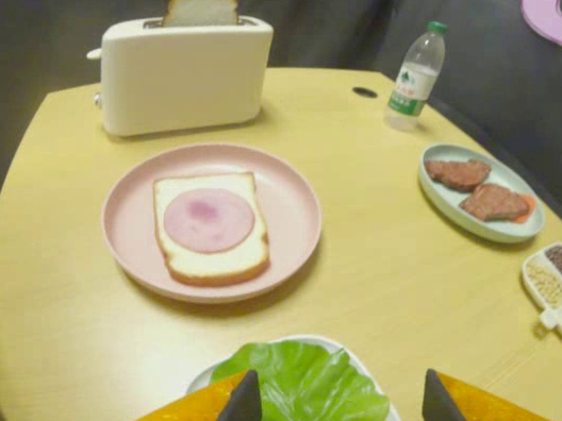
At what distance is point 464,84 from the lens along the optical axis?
0.67 metres

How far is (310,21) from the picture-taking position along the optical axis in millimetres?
797

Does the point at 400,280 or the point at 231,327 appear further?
the point at 400,280

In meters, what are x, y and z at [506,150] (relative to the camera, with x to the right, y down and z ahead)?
(0.460, -0.159, 0.612)

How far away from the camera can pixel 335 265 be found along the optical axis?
31.8 cm

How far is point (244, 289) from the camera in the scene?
248mm

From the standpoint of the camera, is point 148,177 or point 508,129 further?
point 508,129

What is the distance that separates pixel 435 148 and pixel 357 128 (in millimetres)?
130

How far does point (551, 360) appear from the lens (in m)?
0.24

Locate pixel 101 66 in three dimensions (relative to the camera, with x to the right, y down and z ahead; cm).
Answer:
(-22.0, -19.4, 33.5)

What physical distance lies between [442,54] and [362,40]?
473 mm

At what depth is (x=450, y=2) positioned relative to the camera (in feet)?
2.02

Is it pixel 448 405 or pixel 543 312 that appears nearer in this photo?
pixel 448 405

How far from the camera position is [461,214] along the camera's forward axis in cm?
35.8

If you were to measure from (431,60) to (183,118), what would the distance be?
1.206 ft

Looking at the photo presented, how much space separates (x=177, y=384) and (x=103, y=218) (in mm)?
160

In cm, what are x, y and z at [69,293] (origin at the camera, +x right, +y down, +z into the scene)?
(-18.6, 7.3, 25.1)

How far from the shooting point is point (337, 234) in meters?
0.35

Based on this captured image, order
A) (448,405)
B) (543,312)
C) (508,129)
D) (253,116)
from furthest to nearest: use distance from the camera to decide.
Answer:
(508,129)
(253,116)
(543,312)
(448,405)

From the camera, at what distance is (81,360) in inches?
8.22

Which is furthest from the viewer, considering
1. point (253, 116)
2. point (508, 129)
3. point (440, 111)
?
point (440, 111)

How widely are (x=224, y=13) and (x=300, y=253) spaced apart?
0.34m

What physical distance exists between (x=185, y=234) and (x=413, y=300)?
0.21m
